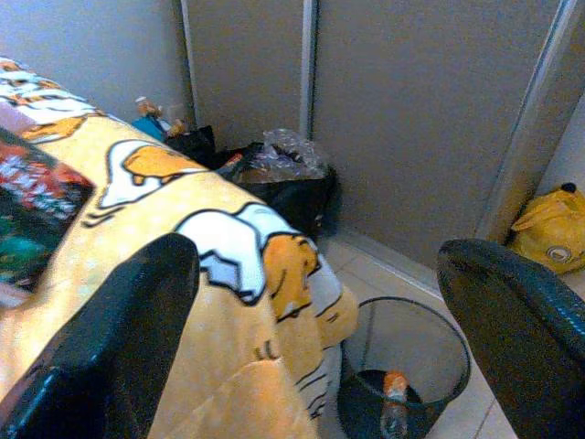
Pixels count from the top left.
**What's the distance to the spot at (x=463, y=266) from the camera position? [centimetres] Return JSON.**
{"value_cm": 8.9}

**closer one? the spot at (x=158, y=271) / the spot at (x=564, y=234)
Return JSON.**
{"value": "spot at (x=158, y=271)"}

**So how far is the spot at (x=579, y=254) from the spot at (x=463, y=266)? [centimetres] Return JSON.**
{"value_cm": 141.5}

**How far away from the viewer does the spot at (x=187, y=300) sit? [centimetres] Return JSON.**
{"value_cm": 9.8}

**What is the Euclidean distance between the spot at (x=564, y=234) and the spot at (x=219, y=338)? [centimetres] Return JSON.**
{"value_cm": 122.5}

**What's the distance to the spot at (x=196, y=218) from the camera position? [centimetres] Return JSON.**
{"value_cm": 42.4}

